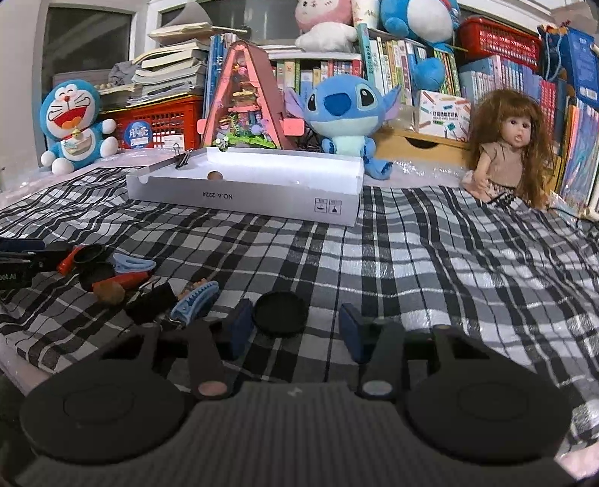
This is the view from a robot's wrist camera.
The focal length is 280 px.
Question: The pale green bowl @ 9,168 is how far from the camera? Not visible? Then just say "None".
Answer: None

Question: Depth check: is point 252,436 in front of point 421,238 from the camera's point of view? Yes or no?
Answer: yes

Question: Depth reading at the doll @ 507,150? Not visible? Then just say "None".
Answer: 39.3 centimeters.

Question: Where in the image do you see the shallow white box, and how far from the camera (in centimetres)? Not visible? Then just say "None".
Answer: 243,195, 28.8 centimeters

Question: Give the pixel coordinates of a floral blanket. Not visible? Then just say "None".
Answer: None

